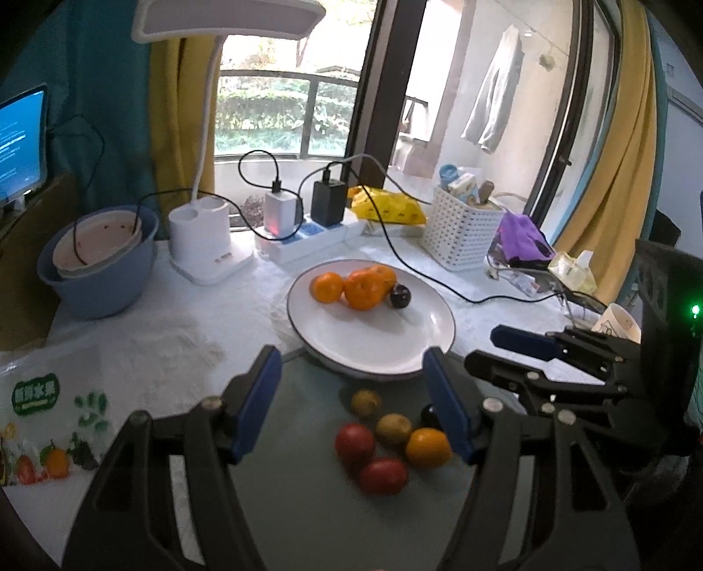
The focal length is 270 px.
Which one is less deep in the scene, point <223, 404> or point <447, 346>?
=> point <223, 404>
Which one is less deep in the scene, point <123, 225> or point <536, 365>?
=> point <123, 225>
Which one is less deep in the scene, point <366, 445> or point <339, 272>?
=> point <366, 445>
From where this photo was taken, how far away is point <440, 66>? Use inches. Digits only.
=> 59.2
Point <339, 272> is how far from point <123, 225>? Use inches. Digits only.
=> 11.3
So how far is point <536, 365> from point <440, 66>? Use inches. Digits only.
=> 88.0
